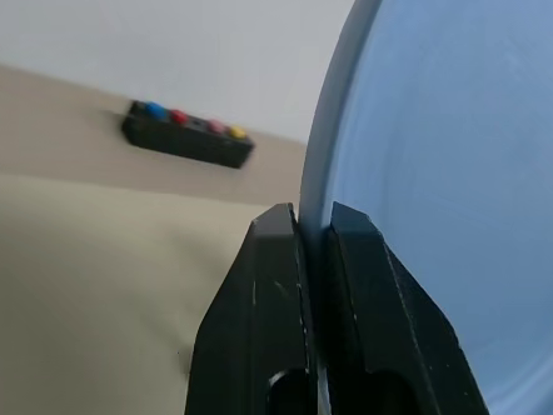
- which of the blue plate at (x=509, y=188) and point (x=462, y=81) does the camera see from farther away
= blue plate at (x=509, y=188)
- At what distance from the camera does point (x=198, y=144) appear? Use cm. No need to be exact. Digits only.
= 59
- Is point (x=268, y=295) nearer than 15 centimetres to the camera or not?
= yes
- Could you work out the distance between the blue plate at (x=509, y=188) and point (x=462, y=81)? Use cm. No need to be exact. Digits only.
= 4
